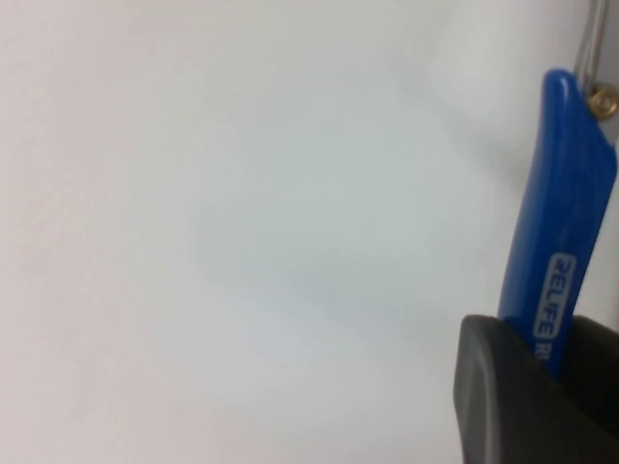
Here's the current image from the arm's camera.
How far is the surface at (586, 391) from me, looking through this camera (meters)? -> 0.101 meters
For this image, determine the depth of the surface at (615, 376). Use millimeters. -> 93 millimeters
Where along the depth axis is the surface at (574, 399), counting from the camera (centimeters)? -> 10.4 centimeters
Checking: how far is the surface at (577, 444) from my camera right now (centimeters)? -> 6.7 centimeters
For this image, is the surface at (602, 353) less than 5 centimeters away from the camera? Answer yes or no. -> no
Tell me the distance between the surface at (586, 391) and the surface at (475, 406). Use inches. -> 0.8 inches
